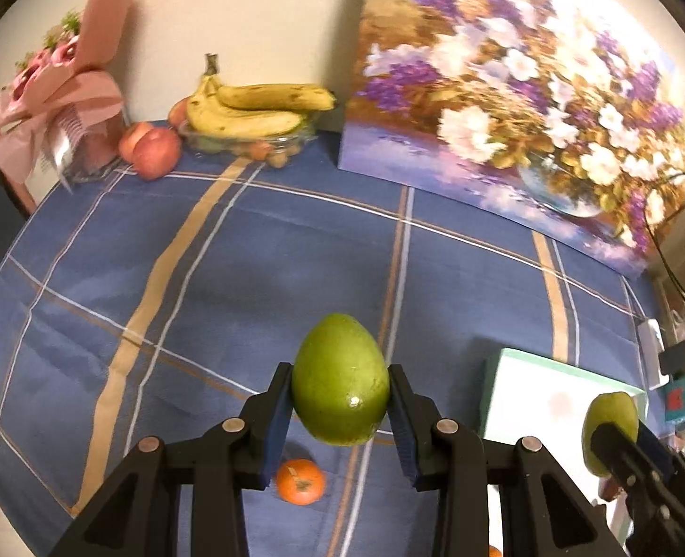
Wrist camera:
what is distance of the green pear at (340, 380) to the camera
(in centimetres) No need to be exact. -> Approximately 9 centimetres.
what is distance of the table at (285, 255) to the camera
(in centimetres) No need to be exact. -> Approximately 28 centimetres.
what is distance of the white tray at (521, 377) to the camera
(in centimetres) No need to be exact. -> Approximately 24 centimetres.
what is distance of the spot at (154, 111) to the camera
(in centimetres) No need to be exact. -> Approximately 39 centimetres.
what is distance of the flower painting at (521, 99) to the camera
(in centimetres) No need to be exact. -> Approximately 24 centimetres.
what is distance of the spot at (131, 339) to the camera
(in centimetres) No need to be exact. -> Approximately 22 centimetres.
